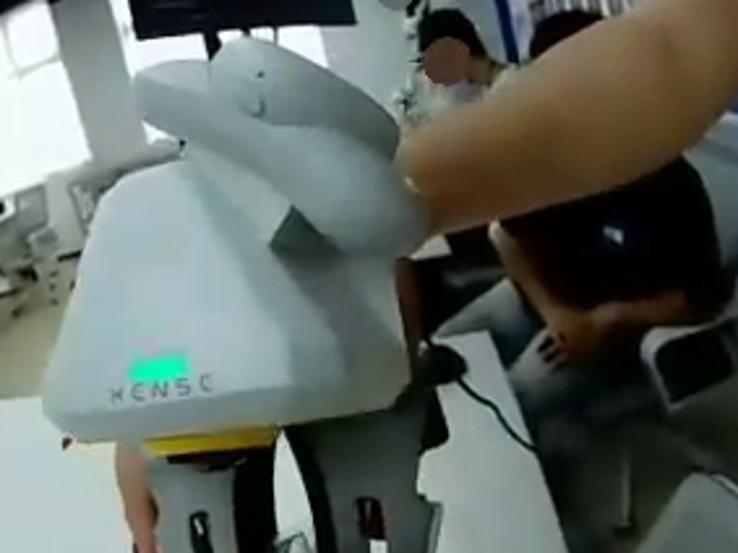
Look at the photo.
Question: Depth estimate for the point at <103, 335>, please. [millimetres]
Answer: ~85 millimetres.

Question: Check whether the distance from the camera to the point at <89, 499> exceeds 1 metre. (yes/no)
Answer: No.

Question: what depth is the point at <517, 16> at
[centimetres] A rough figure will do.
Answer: ~368 centimetres.

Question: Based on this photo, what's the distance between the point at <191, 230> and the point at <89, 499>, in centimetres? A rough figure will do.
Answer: ~65 centimetres.

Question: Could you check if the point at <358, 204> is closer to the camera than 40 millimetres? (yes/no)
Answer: No.

